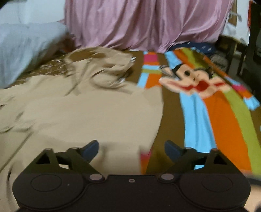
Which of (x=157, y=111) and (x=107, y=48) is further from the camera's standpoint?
(x=107, y=48)

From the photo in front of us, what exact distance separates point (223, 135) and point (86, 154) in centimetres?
27.9

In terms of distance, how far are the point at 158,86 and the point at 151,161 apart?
294mm

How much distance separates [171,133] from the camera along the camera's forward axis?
253 mm

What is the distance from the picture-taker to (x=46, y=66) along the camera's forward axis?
0.610 m

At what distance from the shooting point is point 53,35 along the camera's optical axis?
0.634 meters

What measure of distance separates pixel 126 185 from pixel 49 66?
845mm

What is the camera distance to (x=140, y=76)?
48.9cm

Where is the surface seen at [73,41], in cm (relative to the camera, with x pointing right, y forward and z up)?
(-64.9, 106.3, 78.0)

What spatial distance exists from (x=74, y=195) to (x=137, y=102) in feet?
0.985

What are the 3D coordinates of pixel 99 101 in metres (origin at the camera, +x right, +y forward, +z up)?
(-0.092, 0.330, 0.031)

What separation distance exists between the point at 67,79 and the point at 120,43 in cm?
65.5

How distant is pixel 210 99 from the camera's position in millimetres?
339

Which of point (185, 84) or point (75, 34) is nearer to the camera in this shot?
point (185, 84)

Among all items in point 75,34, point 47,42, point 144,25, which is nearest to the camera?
point 47,42

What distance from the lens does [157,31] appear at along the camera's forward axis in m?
0.928

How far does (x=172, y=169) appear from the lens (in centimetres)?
6.4

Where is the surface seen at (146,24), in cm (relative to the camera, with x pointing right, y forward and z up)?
(12.8, 85.8, 76.6)

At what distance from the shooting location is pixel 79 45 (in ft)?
3.423

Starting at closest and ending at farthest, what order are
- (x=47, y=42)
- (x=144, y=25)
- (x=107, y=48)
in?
(x=107, y=48) → (x=47, y=42) → (x=144, y=25)

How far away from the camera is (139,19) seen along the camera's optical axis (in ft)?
2.732

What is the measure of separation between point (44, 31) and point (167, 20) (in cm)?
106.3

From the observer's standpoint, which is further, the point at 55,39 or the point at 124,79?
the point at 55,39
